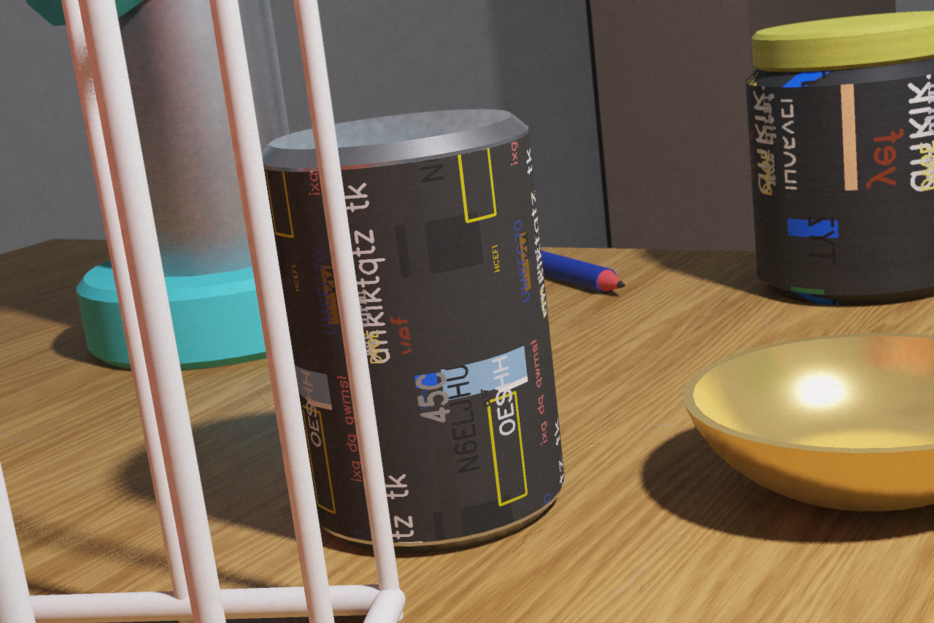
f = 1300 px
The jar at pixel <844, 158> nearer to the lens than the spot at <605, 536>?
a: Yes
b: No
b
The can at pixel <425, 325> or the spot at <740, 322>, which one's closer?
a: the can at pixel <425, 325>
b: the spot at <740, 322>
a
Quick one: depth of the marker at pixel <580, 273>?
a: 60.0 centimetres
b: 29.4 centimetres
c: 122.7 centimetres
a
